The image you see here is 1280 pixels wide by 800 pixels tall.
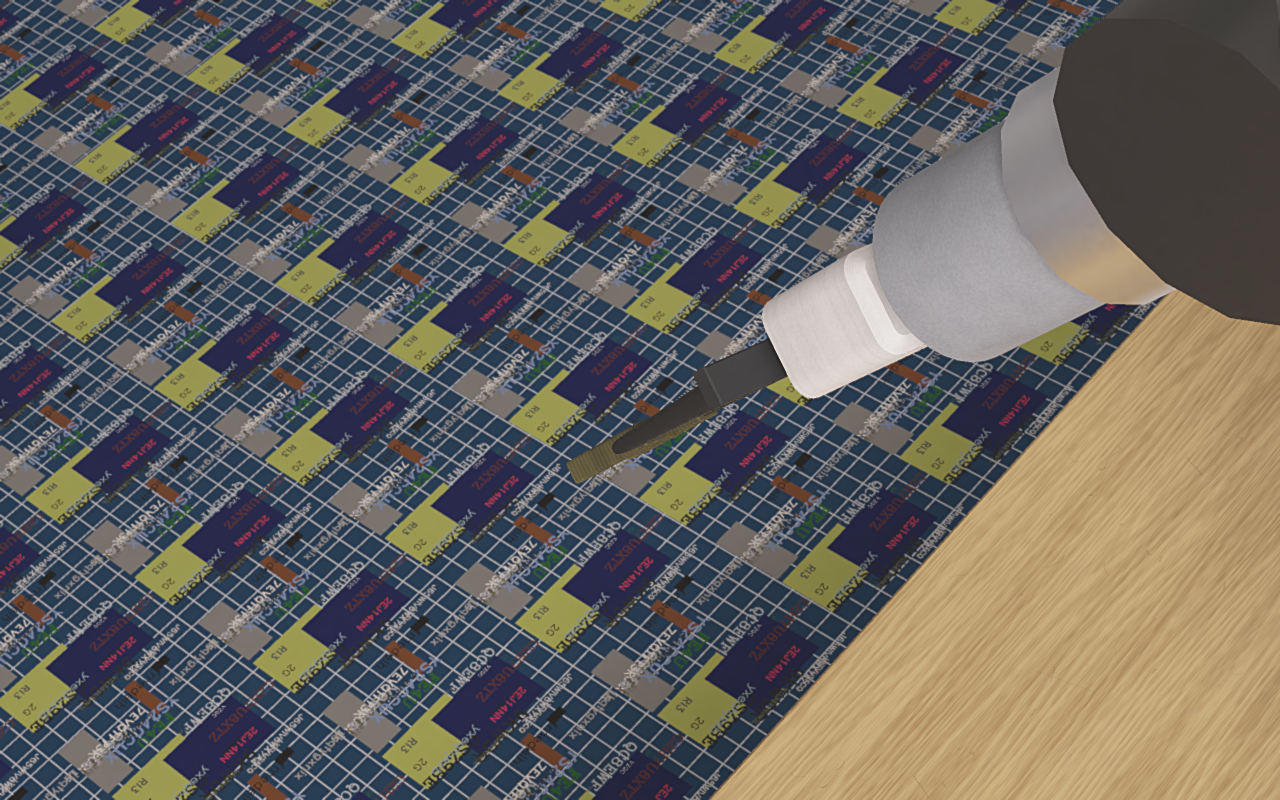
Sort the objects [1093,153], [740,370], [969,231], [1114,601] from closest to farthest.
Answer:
1. [1093,153]
2. [969,231]
3. [740,370]
4. [1114,601]

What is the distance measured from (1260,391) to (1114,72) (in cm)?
68.8

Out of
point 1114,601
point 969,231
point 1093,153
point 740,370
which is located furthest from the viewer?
point 1114,601

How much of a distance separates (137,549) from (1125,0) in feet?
5.496

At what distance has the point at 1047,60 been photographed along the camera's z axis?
2267 mm

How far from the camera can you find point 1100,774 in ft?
3.320

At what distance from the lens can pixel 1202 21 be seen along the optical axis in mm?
457

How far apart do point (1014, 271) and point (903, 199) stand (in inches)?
1.66

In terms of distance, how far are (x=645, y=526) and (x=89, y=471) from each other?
1.725 feet

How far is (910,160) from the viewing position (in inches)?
86.91

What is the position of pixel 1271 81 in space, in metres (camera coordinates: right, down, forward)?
(0.121, -0.061, 0.448)

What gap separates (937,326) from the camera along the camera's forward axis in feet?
1.888

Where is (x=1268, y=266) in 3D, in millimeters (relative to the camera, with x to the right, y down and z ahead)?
(130, -28, 484)

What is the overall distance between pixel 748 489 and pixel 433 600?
0.919ft

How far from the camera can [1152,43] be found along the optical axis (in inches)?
18.37

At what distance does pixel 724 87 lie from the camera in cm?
232.0

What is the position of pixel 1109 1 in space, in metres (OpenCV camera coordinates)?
(0.462, -0.392, 2.308)

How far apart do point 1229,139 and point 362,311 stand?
177.1 centimetres

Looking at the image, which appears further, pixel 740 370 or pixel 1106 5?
pixel 1106 5

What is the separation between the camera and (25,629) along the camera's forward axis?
2011 mm

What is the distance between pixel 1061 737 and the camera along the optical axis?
40.44 inches

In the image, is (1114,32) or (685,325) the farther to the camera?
(685,325)

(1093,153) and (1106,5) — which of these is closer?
(1093,153)
